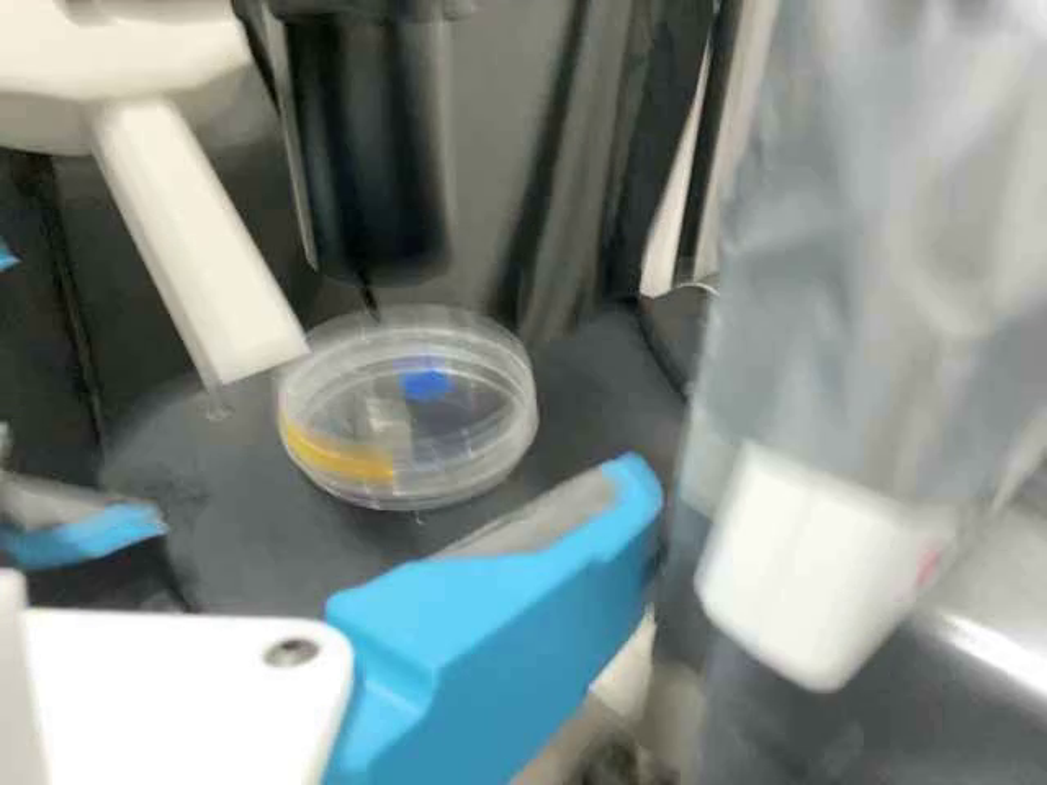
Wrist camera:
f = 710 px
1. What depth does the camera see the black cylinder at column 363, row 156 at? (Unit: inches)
approx. 8 in
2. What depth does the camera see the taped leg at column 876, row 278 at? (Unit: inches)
approx. 3 in
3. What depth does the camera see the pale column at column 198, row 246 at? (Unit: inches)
approx. 13 in
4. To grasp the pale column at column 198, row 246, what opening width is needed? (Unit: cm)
approx. 5 cm
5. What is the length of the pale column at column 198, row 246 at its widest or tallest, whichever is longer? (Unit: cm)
approx. 14 cm
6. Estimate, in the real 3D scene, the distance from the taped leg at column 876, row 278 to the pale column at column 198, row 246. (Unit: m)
approx. 0.32 m
